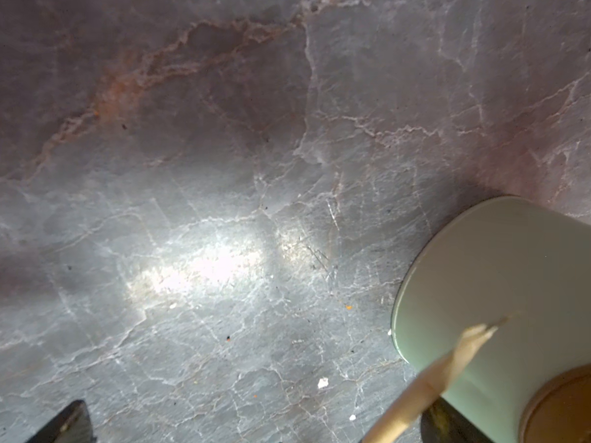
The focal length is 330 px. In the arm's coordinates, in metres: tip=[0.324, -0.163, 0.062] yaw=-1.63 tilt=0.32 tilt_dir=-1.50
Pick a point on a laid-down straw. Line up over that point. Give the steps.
Laid-down straw: at (425, 390)
Where the gripper would land: (218, 306)
Error right in the image ≈ 0.046 m
Error up in the image ≈ 0.008 m, after correcting for the viewing angle (in raw pixels, the point is below the landing spot)
Image right, in the arm's axes = (cos(yaw), sin(yaw)) = (cos(-1.63), sin(-1.63)) = (-0.059, -0.998)
Image up, in the arm's axes = (-sin(yaw), cos(yaw)) = (0.998, -0.059)
Move = error right × image right + error up × image up = 0.046 × (-0.059, -0.998) + 0.008 × (0.998, -0.059) = (0.005, -0.046) m
New position = tip + move = (0.324, -0.163) + (0.005, -0.046) = (0.329, -0.209) m
Distance to move = √(0.005² + (-0.046)²) = 0.046 m
Lined up to begin with (within 0.02 m)? 0.046 ≥ 0.02, so no
